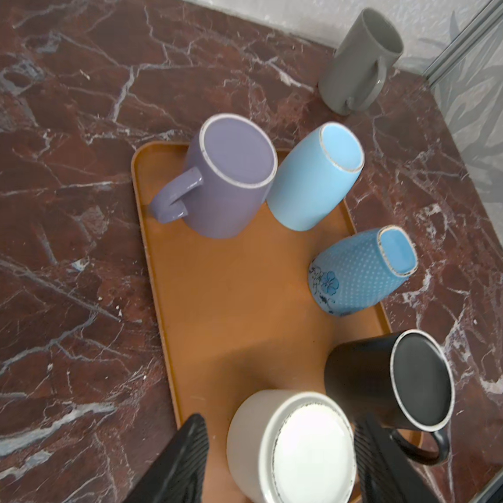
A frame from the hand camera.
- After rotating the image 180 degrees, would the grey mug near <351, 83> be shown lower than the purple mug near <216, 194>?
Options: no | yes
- yes
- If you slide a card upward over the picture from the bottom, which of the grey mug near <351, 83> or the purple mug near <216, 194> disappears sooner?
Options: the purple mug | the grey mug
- the purple mug
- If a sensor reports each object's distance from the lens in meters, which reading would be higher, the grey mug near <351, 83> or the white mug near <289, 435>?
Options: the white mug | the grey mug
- the grey mug
